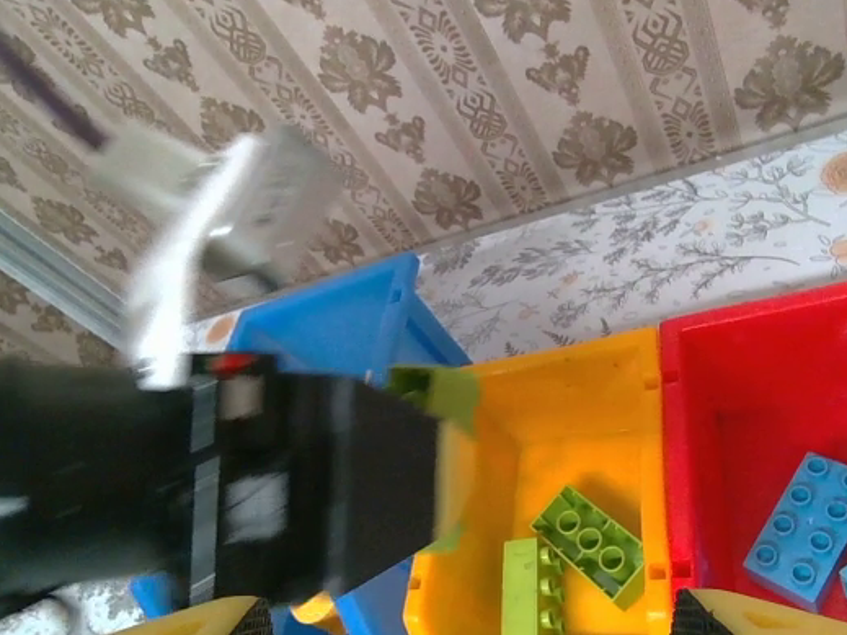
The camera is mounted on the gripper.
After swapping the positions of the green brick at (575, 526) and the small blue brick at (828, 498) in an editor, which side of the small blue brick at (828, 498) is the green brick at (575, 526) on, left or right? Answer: Right
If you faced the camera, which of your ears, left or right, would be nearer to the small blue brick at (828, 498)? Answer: Left
